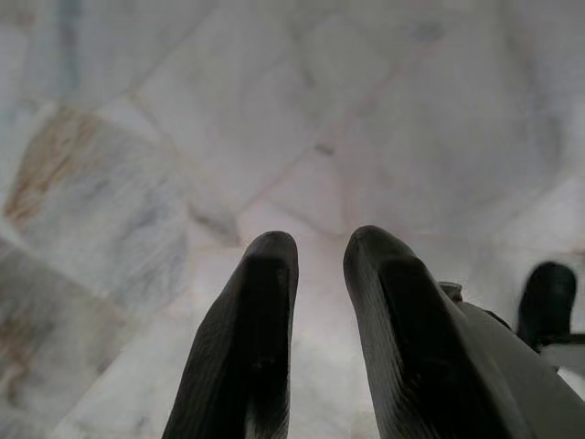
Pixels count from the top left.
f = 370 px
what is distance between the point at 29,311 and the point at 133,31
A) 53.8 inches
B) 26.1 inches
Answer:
B) 26.1 inches
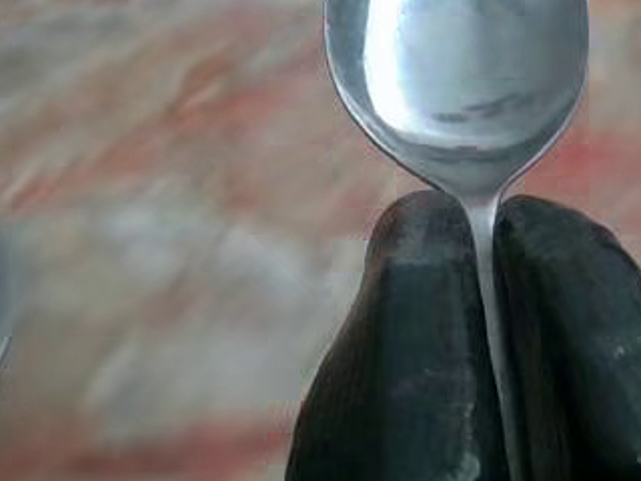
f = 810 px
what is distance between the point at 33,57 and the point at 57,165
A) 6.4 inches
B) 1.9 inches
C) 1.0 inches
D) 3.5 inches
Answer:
A) 6.4 inches
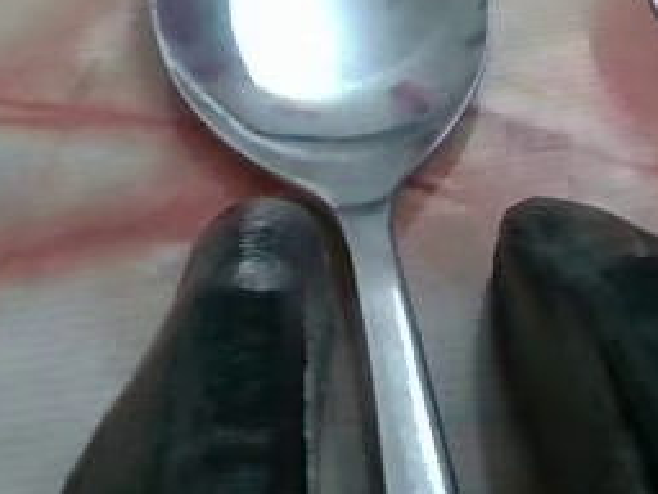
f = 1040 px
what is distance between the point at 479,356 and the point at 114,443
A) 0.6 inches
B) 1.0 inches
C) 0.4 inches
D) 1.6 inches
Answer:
D) 1.6 inches
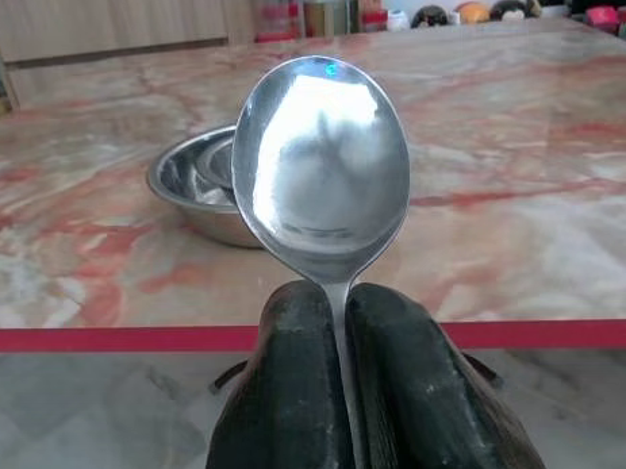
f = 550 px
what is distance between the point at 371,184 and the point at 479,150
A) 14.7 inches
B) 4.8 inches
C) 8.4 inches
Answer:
A) 14.7 inches
